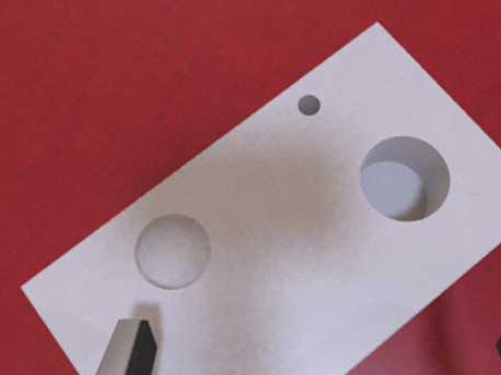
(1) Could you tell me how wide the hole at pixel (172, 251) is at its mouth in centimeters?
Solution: 2
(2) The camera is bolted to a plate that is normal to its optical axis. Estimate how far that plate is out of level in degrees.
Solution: 17
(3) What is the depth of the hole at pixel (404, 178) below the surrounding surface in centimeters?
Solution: 2
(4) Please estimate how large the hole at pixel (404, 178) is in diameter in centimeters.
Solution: 3
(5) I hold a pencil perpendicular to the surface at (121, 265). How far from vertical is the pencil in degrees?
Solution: 0
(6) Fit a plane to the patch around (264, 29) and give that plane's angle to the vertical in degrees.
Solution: 90
